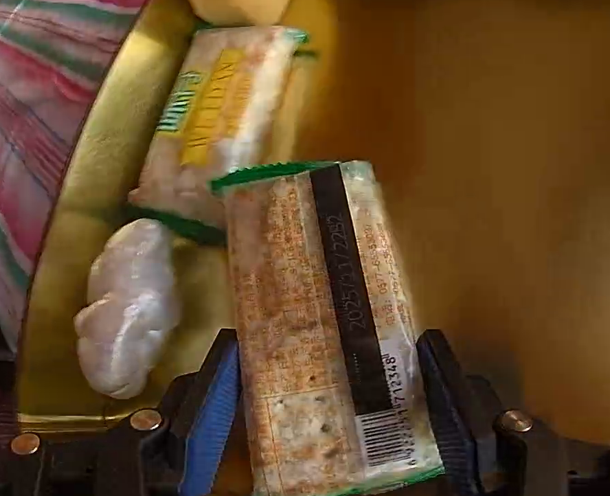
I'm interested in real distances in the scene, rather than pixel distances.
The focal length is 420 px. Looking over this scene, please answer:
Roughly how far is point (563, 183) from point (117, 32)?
291 millimetres

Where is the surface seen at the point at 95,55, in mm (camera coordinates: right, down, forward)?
(-153, -136, 255)

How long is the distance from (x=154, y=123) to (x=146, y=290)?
3.24 inches

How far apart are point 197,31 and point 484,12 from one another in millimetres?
139

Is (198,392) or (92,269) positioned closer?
(198,392)

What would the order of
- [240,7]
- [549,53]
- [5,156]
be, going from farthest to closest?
[5,156], [240,7], [549,53]

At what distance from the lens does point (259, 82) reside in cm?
16.2

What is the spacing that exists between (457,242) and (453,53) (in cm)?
8.2

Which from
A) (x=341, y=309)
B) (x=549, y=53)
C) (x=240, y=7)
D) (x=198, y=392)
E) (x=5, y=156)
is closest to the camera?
(x=198, y=392)

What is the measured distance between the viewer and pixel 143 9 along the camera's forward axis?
0.531 feet

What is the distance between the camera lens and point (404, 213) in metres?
0.15

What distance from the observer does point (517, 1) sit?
149mm

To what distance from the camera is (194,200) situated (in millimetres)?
155

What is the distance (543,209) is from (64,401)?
7.82 inches

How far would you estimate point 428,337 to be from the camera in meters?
0.11

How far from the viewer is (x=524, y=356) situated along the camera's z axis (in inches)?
4.77

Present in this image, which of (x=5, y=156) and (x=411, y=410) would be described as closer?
(x=411, y=410)

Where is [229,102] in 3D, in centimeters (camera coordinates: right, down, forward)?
(-3.1, -5.7, 15.9)

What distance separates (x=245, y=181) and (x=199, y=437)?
8.5 cm

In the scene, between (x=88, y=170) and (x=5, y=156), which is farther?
(x=5, y=156)

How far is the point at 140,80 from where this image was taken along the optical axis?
169mm

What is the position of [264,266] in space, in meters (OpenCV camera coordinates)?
(-0.012, 0.006, 0.126)

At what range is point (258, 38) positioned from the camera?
167 millimetres
